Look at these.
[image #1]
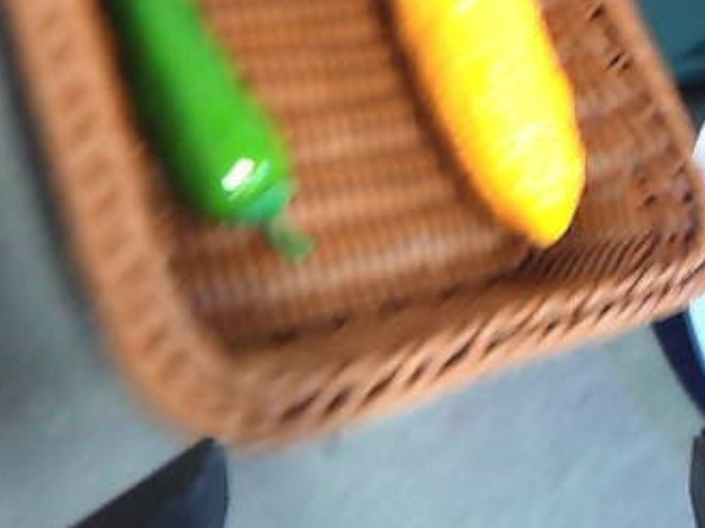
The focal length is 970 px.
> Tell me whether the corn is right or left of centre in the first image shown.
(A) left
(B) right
B
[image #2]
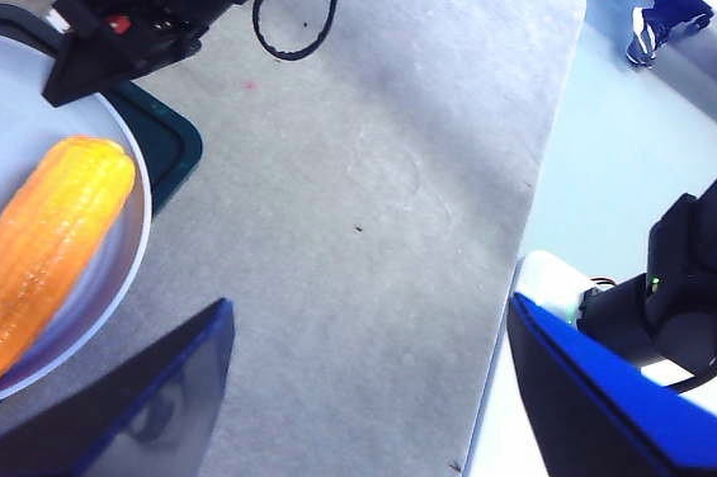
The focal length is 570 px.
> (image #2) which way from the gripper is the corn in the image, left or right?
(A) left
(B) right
A
